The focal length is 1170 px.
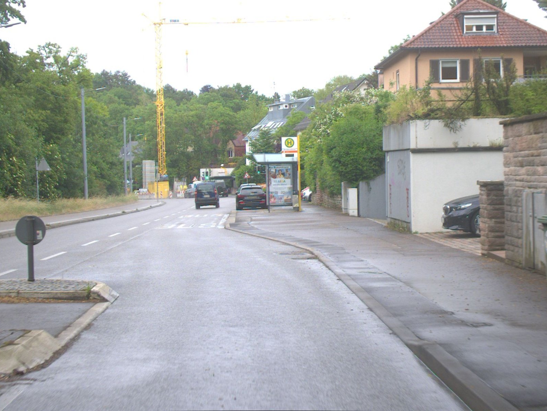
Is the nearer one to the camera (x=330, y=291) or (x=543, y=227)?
(x=330, y=291)

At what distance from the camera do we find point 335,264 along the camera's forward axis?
21543 mm

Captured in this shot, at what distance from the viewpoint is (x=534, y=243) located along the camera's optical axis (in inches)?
734

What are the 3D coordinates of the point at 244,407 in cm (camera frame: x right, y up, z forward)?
(-20, -137, 801)

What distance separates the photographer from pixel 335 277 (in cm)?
1889

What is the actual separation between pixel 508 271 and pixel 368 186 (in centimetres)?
2778

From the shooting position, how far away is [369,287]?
16.5m

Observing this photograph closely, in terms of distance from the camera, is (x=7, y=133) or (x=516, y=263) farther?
(x=7, y=133)

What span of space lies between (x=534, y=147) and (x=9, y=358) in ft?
36.8

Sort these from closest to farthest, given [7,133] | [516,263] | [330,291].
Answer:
1. [330,291]
2. [516,263]
3. [7,133]

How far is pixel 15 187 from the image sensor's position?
6265 centimetres

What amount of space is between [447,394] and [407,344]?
2.58 metres

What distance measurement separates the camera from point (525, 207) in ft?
62.5

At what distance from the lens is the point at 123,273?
775 inches

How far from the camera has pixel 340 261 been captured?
71.7 ft

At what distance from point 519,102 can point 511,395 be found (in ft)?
78.8

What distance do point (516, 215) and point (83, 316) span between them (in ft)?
30.2

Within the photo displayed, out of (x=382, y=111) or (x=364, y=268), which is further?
(x=382, y=111)

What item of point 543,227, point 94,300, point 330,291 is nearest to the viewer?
point 94,300

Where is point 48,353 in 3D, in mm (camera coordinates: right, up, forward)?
(-1927, -1259, 10033)

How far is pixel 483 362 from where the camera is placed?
9.21 m

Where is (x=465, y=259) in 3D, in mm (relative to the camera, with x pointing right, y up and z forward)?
(3511, -976, 21470)

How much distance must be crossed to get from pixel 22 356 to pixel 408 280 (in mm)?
8952
